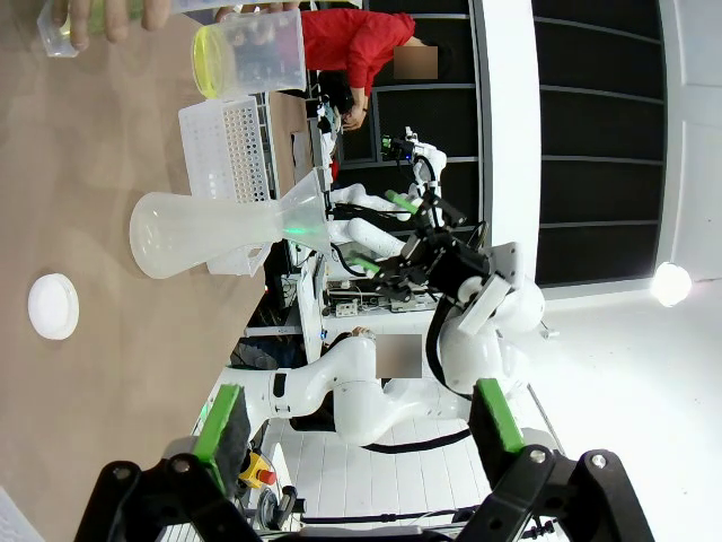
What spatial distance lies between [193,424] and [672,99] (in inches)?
233.61

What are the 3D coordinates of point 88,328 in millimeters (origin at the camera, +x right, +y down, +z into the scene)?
(-251, 46, 318)

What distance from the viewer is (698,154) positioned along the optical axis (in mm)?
3575

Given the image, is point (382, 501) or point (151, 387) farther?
point (382, 501)

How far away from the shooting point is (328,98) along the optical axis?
12.007ft

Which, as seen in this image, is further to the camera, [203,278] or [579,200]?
[579,200]

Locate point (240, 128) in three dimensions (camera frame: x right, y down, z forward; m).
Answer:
(-0.197, -0.249, 0.628)

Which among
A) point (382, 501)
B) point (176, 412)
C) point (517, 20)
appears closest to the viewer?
point (176, 412)

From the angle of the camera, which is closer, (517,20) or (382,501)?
(382,501)

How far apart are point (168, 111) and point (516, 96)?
425.1 cm

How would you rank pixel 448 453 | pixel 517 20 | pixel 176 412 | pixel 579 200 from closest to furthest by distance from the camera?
pixel 176 412 < pixel 448 453 < pixel 517 20 < pixel 579 200

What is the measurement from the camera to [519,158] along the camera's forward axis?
4181 millimetres

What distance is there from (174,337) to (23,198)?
294 mm

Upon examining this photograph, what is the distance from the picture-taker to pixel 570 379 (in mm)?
3585

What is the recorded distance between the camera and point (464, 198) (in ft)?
15.225

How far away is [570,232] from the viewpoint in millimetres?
4632

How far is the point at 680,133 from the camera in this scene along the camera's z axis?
382.1 cm

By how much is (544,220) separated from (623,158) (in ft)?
4.493

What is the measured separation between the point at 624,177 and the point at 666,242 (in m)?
1.242

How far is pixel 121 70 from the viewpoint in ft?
1.204

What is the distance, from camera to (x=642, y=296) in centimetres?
479.0

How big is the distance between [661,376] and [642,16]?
4.282 metres

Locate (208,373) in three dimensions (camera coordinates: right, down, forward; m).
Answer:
(-0.235, 0.147, 0.594)
